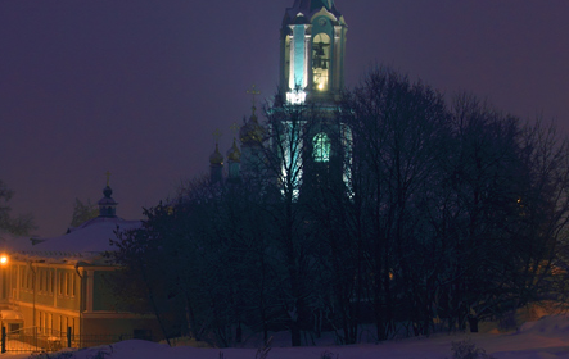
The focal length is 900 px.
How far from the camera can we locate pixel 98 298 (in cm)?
4874

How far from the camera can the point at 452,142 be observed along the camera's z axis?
32114 millimetres

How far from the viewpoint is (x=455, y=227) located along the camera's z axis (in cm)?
3211

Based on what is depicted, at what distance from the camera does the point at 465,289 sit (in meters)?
31.9

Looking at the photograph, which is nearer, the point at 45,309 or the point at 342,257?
the point at 342,257

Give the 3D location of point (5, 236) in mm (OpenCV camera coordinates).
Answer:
(-20175, 4090, 63350)

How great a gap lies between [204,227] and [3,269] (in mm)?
30317

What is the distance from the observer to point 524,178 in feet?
109

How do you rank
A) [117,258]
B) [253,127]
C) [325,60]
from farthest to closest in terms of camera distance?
[325,60]
[117,258]
[253,127]

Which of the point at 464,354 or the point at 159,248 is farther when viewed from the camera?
the point at 159,248

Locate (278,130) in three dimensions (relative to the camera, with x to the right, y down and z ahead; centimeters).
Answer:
(-29, -178, 3349)

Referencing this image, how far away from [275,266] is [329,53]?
29.8m

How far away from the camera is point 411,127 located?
31546mm

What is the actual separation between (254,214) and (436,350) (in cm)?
1485

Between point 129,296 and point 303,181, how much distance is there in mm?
17274

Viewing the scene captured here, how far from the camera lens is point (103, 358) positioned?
77.0 feet

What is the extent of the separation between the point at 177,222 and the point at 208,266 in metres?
8.13

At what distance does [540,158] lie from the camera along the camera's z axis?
3549 cm

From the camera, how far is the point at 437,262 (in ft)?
103

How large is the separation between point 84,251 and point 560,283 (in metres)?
31.8

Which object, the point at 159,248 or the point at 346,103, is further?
the point at 159,248

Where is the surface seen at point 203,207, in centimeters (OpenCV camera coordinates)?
(-346, 118, 3847)

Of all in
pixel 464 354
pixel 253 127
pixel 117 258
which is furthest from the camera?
pixel 117 258
